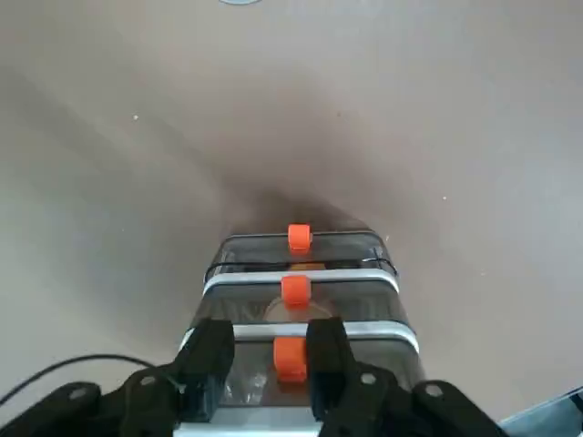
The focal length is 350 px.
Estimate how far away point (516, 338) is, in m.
0.316
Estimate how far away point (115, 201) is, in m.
0.273
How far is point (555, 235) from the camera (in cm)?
26.8
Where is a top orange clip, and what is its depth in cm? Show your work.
Position in the image: (291, 358)
Edge pixels: (290, 337), (290, 383)
Size in the image = 383 - 337 = 46 px
True size: about 2.1 cm
Distance from the camera = focal length * true size / size in the image = 350 * 2.1 / 46 = 16.0 cm
